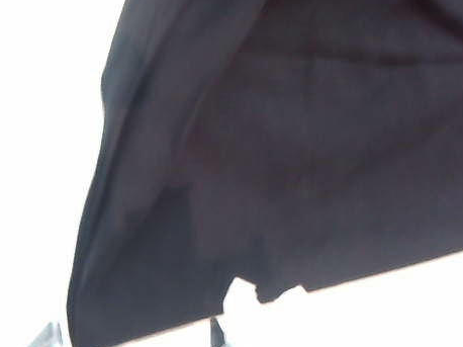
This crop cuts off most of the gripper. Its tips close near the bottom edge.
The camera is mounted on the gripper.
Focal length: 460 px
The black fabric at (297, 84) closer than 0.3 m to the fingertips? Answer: yes
